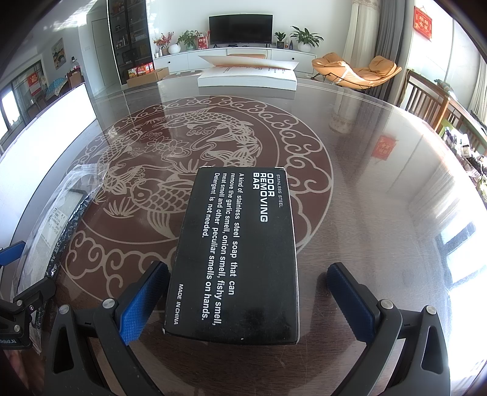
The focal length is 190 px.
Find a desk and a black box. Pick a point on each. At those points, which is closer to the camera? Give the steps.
Desk: pixel (380, 189), depth ~ 15.7 cm
Black box: pixel (240, 253), depth ~ 8.5 cm
Comparison: 8.5 < 15.7
Closer to the camera: black box
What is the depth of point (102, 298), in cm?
9.5
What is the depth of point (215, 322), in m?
0.066
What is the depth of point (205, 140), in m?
0.197
